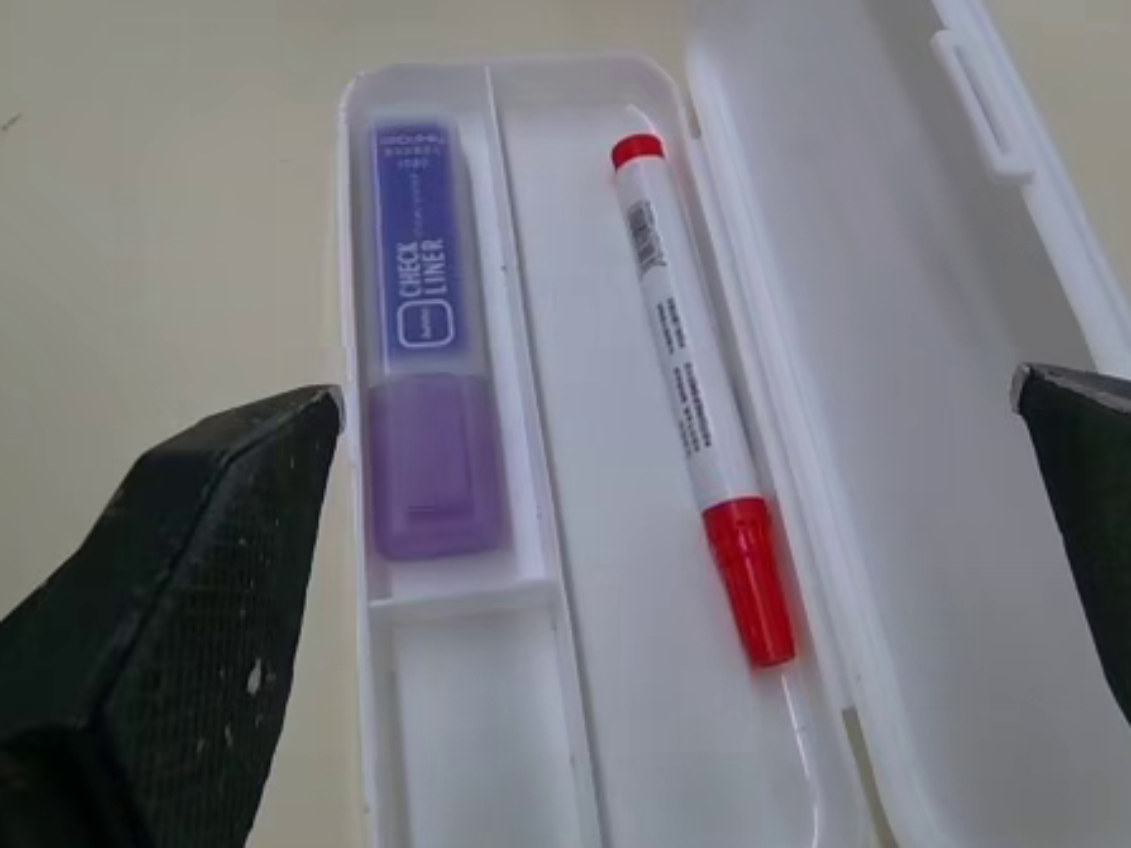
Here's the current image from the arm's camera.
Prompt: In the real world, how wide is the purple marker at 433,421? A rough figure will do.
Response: 1 inch

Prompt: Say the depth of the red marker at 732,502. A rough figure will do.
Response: 8 inches

